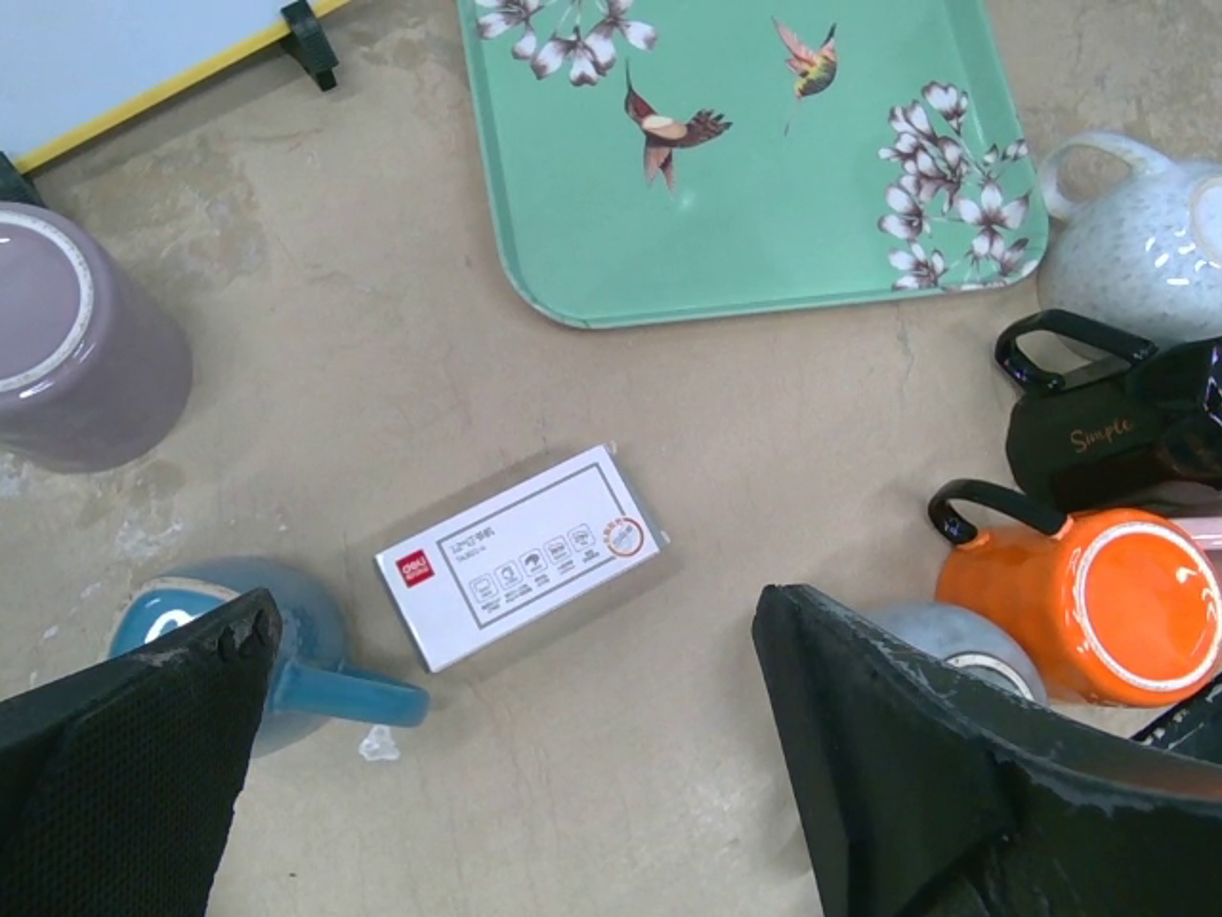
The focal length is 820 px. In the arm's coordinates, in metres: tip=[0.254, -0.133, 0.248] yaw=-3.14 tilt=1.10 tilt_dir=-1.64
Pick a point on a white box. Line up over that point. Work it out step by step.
White box: pixel (562, 533)
Going straight down, the gripper lands at: (487, 656)
Error right in the picture ≈ 0.029 m
Error up in the picture ≈ 0.051 m
Picture right, in the arm's axes = (cos(yaw), sin(yaw)) = (cos(-3.14), sin(-3.14)) = (-1.000, -0.002)
Picture up, in the arm's axes = (-sin(yaw), cos(yaw)) = (0.002, -1.000)
Move = error right * picture right + error up * picture up = 0.029 * (-1.000, -0.002) + 0.051 * (0.002, -1.000) = (-0.029, -0.051) m
Goal = tip + move = (0.254, -0.133) + (-0.029, -0.051) = (0.225, -0.184) m
Length of the move = sqrt((-0.029)^2 + (-0.051)^2) = 0.059 m
Lined up to begin with (within 0.02 m)? 0.059 >= 0.02, so no
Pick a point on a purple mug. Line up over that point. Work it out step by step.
Purple mug: pixel (16, 335)
Going straight down, the gripper lands at: (487, 656)
Error right in the picture ≈ -0.174 m
Error up in the picture ≈ 0.105 m
Picture right, in the arm's axes = (cos(yaw), sin(yaw)) = (cos(-3.14), sin(-3.14)) = (-1.000, -0.002)
Picture up, in the arm's axes = (-sin(yaw), cos(yaw)) = (0.002, -1.000)
Move = error right * picture right + error up * picture up = -0.174 * (-1.000, -0.002) + 0.105 * (0.002, -1.000) = (0.174, -0.105) m
Goal = tip + move = (0.254, -0.133) + (0.174, -0.105) = (0.428, -0.238) m
Length of the move = sqrt(0.174^2 + (-0.105)^2) = 0.203 m
Lined up to begin with (within 0.02 m)? 0.203 >= 0.02, so no
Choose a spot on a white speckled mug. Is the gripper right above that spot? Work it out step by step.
White speckled mug: pixel (1169, 258)
Going straight down, the gripper lands at: (487, 656)
Error right in the picture ≈ 0.312 m
Error up in the picture ≈ 0.184 m
Picture right, in the arm's axes = (cos(yaw), sin(yaw)) = (cos(-3.14), sin(-3.14)) = (-1.000, -0.002)
Picture up, in the arm's axes = (-sin(yaw), cos(yaw)) = (0.002, -1.000)
Move = error right * picture right + error up * picture up = 0.312 * (-1.000, -0.002) + 0.184 * (0.002, -1.000) = (-0.312, -0.185) m
Goal = tip + move = (0.254, -0.133) + (-0.312, -0.185) = (-0.058, -0.318) m
Length of the move = sqrt((-0.312)^2 + (-0.185)^2) = 0.363 m
Lined up (within 0.02 m)? 0.363 >= 0.02, so no
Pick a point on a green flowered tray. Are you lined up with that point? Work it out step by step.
Green flowered tray: pixel (753, 157)
Going straight down, the gripper lands at: (487, 656)
Error right in the picture ≈ 0.134 m
Error up in the picture ≈ 0.267 m
Picture right, in the arm's axes = (cos(yaw), sin(yaw)) = (cos(-3.14), sin(-3.14)) = (-1.000, -0.002)
Picture up, in the arm's axes = (-sin(yaw), cos(yaw)) = (0.002, -1.000)
Move = error right * picture right + error up * picture up = 0.134 * (-1.000, -0.002) + 0.267 * (0.002, -1.000) = (-0.133, -0.267) m
Goal = tip + move = (0.254, -0.133) + (-0.133, -0.267) = (0.121, -0.400) m
Length of the move = sqrt((-0.133)^2 + (-0.267)^2) = 0.298 m
Lined up (within 0.02 m)? 0.298 >= 0.02, so no
